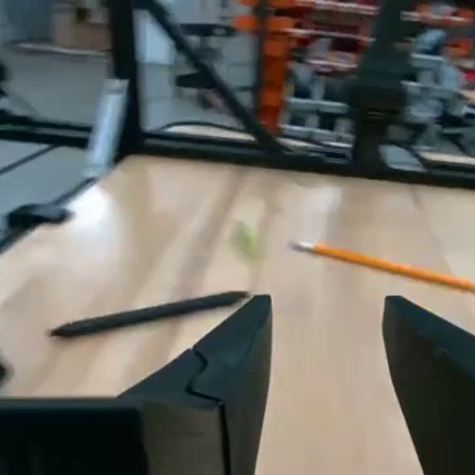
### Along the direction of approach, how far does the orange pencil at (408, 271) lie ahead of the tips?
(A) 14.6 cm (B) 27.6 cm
B

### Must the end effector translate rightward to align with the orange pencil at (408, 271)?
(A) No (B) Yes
B

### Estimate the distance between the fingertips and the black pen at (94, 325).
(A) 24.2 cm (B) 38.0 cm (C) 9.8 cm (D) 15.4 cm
A

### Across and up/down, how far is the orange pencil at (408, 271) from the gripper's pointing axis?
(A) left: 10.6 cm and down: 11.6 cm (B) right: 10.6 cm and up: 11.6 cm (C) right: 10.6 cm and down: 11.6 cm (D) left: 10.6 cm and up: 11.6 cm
C

